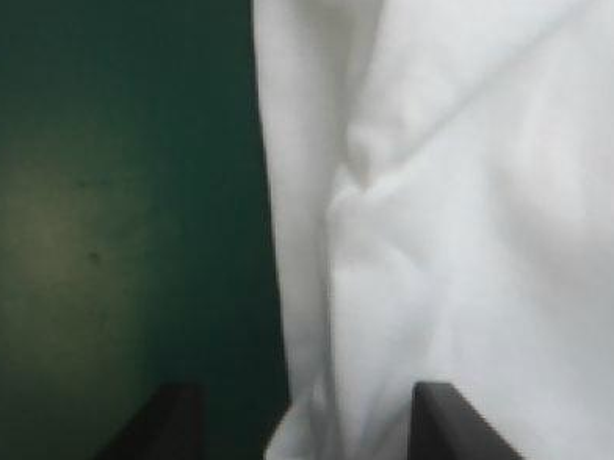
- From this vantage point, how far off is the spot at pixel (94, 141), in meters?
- 0.137 m
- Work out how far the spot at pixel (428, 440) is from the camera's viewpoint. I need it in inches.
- 4.1 in
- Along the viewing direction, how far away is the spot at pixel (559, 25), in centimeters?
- 12.6 cm
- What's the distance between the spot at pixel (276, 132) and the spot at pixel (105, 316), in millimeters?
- 46 mm
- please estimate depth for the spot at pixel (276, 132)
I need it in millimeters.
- 133 mm
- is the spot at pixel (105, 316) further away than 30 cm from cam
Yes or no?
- No
